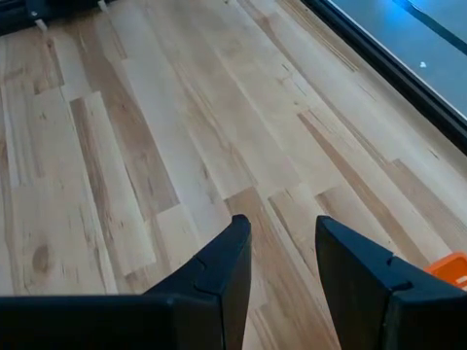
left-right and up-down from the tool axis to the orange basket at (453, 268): right by 5.9 inches / down by 4.2 inches
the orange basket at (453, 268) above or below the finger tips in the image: below
